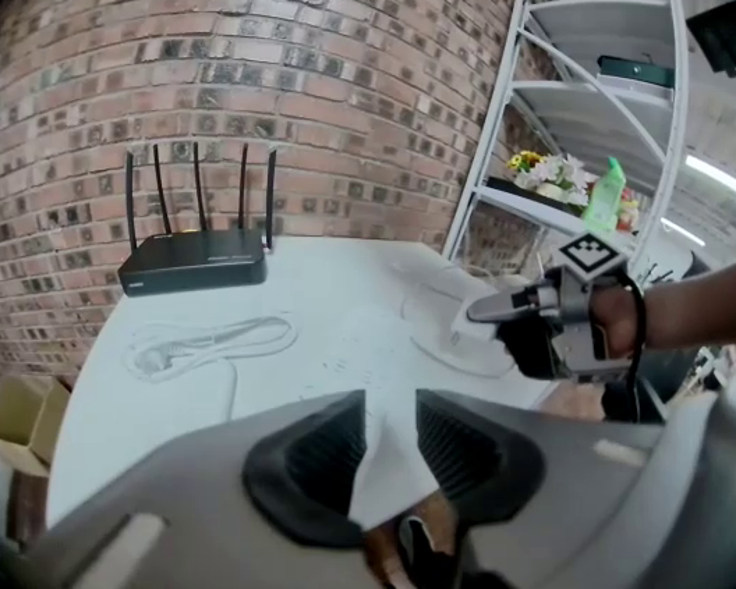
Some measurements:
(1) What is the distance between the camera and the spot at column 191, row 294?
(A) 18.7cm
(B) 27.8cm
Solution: B
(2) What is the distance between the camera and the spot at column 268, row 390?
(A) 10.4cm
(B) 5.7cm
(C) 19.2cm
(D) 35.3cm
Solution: C
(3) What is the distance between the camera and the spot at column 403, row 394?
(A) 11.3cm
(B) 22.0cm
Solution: B
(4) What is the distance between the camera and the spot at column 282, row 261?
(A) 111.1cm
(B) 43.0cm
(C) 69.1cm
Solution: B
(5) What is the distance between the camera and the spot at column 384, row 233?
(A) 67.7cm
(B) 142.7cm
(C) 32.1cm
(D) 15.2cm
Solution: A
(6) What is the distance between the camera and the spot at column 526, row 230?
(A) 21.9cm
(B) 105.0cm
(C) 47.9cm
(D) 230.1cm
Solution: B
